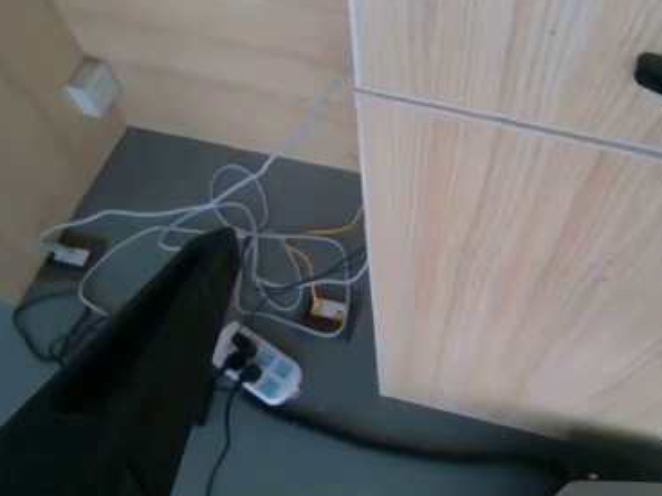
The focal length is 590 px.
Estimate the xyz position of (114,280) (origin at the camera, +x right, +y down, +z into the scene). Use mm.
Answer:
(-369, 57, 1115)

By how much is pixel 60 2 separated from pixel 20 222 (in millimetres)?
357

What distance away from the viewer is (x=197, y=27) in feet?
3.17

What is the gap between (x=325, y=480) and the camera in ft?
3.10

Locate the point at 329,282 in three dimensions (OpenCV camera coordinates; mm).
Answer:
(1, 61, 1083)

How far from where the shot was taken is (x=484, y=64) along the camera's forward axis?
33.2cm

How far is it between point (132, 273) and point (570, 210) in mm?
879

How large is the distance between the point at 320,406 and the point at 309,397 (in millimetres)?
24

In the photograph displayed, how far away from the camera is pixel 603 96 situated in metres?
0.32

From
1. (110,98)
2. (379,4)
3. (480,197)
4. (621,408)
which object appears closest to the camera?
(379,4)

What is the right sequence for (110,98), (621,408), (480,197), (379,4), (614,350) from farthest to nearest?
1. (110,98)
2. (621,408)
3. (614,350)
4. (480,197)
5. (379,4)

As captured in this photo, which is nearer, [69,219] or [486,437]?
[486,437]

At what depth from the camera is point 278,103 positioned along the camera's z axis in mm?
1057

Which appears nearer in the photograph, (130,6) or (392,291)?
(392,291)

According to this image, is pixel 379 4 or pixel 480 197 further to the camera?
pixel 480 197

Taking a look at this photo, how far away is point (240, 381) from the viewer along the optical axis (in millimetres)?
990

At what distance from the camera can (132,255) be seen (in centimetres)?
113.3

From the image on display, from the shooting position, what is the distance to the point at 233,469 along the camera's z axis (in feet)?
3.16

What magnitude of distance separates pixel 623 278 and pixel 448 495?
1.914ft

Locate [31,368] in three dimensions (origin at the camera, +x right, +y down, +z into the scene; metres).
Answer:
(-0.481, 0.199, 1.064)

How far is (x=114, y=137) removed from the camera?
1.22 meters

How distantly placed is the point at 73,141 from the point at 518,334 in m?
0.87

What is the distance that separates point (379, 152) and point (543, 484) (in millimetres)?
731
